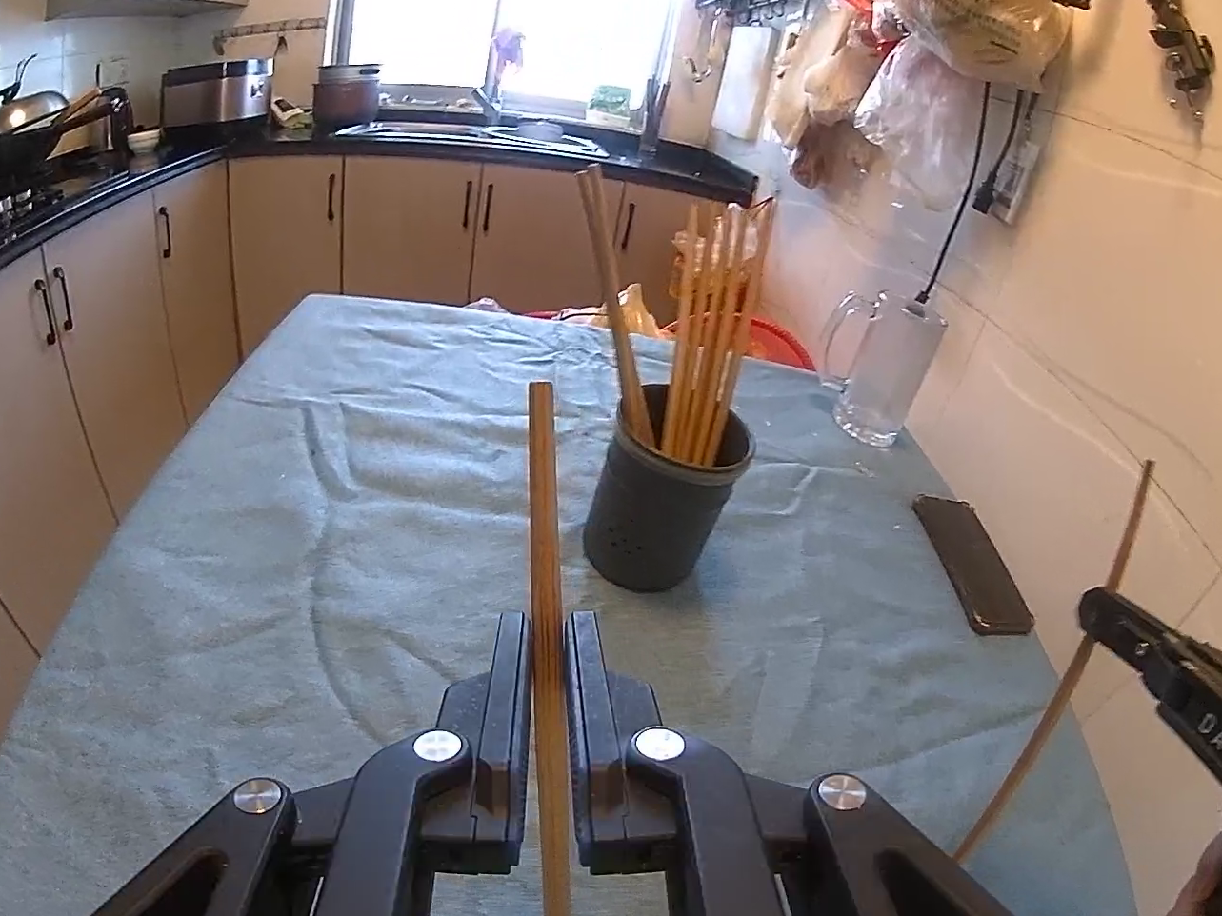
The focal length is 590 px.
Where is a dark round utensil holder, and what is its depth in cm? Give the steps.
Location: (666, 502)
Edges: (599, 478), (721, 512)
Apparent size = sqrt((721 - 599)^2 + (512 - 478)^2) = 127 px
True size: about 7.2 cm
Distance from the camera = focal length * true size / apparent size = 590 * 7.2 / 127 = 33.4 cm
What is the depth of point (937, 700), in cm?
30.7
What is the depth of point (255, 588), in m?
0.298
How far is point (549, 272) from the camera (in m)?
1.530
